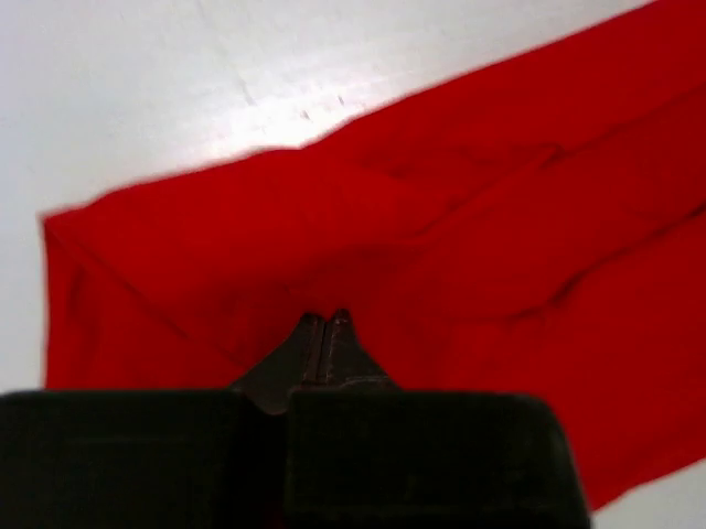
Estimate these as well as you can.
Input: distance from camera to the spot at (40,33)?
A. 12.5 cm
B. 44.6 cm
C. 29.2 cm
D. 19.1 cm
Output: D
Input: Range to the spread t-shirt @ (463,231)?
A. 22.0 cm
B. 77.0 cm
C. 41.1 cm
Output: A
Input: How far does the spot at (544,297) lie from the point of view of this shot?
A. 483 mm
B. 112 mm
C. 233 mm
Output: C
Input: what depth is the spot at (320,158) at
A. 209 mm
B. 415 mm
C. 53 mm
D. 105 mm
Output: A
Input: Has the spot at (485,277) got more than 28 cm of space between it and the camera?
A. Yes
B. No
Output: B
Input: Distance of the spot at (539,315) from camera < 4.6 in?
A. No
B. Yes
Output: A
